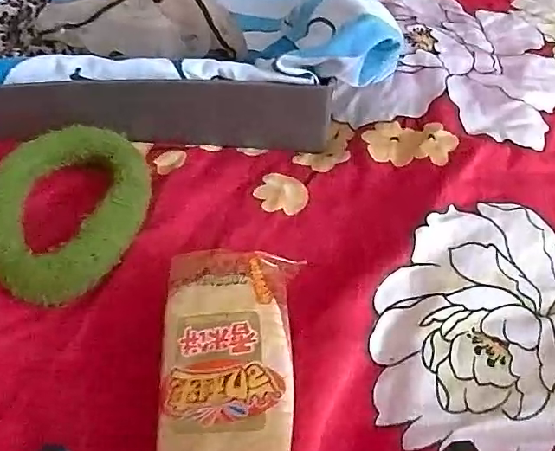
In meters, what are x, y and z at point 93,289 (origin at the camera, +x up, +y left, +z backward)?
(-0.023, 0.069, -0.189)

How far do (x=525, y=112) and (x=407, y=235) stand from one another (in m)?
0.112

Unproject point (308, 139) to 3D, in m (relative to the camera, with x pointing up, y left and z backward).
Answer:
(0.038, -0.014, -0.234)

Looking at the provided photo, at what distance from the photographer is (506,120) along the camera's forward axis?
0.787 ft

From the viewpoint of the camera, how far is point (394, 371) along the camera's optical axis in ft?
0.558

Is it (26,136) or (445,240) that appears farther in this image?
(26,136)

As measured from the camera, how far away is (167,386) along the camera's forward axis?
0.478 feet

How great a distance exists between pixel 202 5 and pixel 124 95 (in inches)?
2.29

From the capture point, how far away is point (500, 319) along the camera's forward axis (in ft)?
0.588

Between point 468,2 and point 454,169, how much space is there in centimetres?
17.8

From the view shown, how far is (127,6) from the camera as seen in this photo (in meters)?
0.223

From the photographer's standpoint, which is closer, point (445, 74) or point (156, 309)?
point (156, 309)

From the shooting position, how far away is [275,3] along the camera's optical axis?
0.315 m

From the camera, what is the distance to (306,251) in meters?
0.200

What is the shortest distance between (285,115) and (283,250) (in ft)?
0.202

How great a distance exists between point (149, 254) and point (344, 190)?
0.270ft

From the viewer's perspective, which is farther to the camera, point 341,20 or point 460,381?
point 341,20

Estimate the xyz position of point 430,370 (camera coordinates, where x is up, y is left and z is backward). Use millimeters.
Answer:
(-48, -52, -168)

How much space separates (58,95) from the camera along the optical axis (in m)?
0.225

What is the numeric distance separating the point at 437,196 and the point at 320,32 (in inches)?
3.46

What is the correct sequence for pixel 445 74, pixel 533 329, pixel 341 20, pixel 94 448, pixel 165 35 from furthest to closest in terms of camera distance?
pixel 445 74 → pixel 165 35 → pixel 341 20 → pixel 533 329 → pixel 94 448

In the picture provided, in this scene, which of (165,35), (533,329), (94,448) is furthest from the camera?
(165,35)

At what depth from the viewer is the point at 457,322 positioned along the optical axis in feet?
0.587
